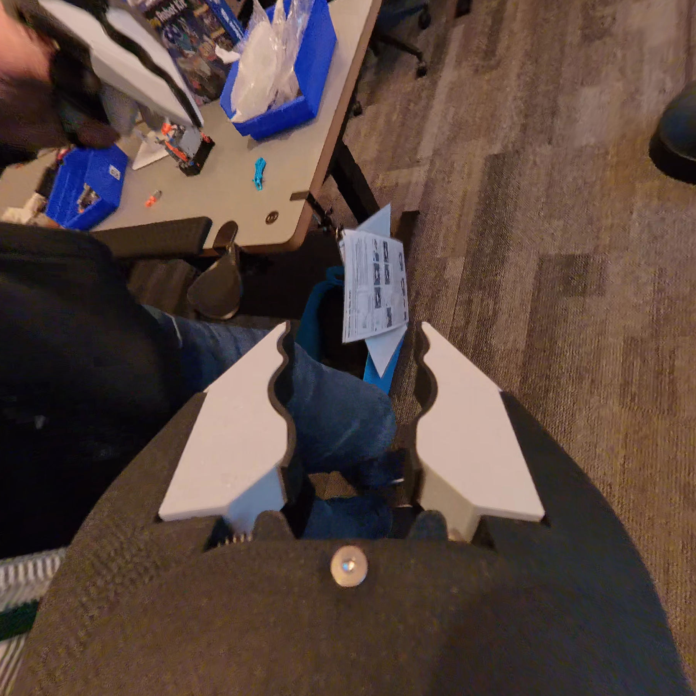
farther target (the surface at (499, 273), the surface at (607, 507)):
The surface at (499, 273)
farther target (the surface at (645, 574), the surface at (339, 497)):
The surface at (339, 497)
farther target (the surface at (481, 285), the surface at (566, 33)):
The surface at (566, 33)
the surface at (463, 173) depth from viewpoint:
1355 millimeters
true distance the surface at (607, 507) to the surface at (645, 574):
12 millimeters
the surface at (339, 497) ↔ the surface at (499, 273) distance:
956 millimeters
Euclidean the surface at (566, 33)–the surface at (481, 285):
1237 millimeters
